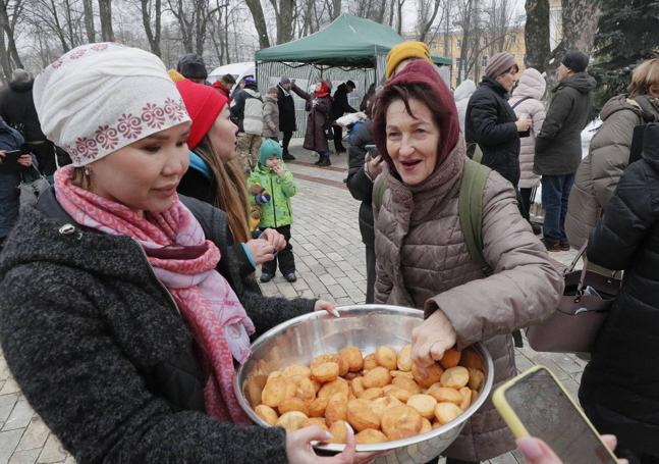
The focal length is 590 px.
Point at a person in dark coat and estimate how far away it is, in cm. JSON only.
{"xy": [365, 191], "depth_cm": 236.4}
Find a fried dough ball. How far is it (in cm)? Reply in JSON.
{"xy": [400, 422], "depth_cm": 108.0}
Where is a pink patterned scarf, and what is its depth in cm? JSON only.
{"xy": [181, 280], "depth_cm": 109.6}
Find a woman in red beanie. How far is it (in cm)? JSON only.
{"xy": [221, 175], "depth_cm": 172.8}
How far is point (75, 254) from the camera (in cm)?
94.4
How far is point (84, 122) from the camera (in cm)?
98.2
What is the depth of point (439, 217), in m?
1.402
